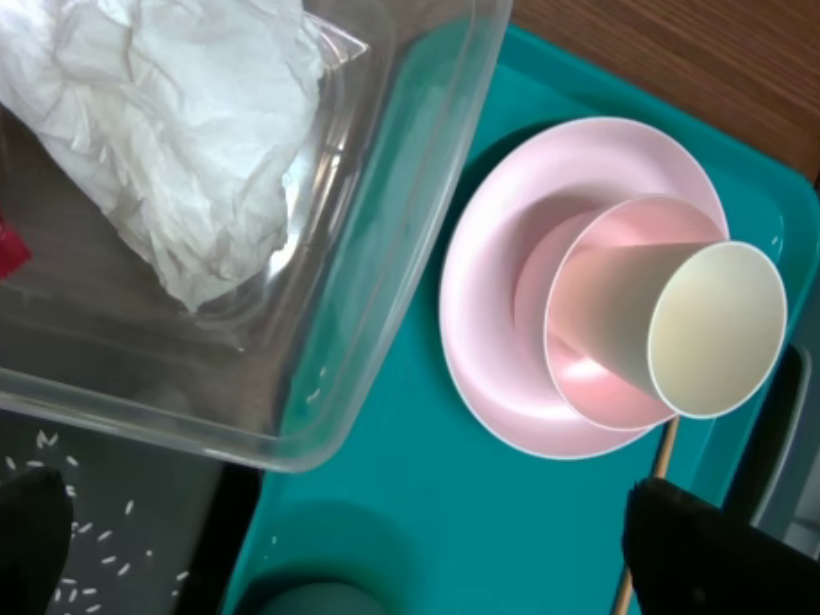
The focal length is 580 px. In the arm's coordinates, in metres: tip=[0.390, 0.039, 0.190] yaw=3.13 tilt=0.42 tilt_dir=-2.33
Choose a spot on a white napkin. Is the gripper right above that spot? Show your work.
White napkin: at (156, 68)
Where the gripper would land: (232, 306)
Error right in the image ≈ -0.030 m
Error up in the image ≈ 0.099 m
Image right, in the arm's axes = (cos(yaw), sin(yaw)) = (cos(3.13), sin(3.13)) = (-1.000, 0.012)
Image up, in the arm's axes = (-sin(yaw), cos(yaw)) = (-0.012, -1.000)
Move = error right × image right + error up × image up = -0.030 × (-1.000, 0.012) + 0.099 × (-0.012, -1.000) = (0.029, -0.099) m
Target = tip + move = (0.390, 0.039) + (0.029, -0.099) = (0.419, -0.060) m
Distance to move = √(0.029² + (-0.099)²) = 0.103 m
Lined up (within 0.02 m)? 0.103 ≥ 0.02, so no
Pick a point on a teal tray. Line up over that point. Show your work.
Teal tray: at (468, 528)
Where the gripper would land: (232, 306)
Error right in the image ≈ 0.134 m
Error up in the image ≈ -0.139 m
Image right, in the arm's axes = (cos(yaw), sin(yaw)) = (cos(3.13), sin(3.13)) = (-1.000, 0.012)
Image up, in the arm's axes = (-sin(yaw), cos(yaw)) = (-0.012, -1.000)
Move = error right × image right + error up × image up = 0.134 × (-1.000, 0.012) + (-0.139) × (-0.012, -1.000) = (-0.132, 0.141) m
Target = tip + move = (0.390, 0.039) + (-0.132, 0.141) = (0.258, 0.180) m
Distance to move = √((-0.132)² + 0.141²) = 0.193 m
Lined up before the move (within 0.02 m)? 0.193 ≥ 0.02, so no
